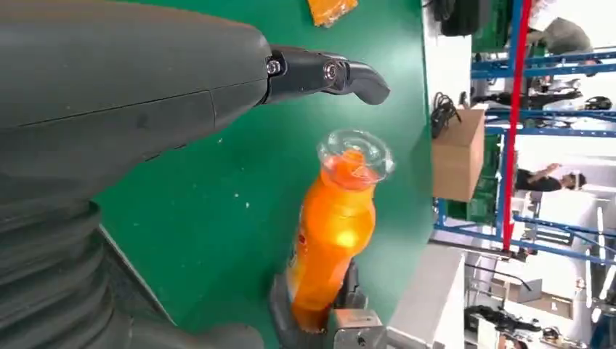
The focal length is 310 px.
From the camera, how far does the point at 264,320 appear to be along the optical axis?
35.8cm

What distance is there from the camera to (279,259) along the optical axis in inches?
14.73
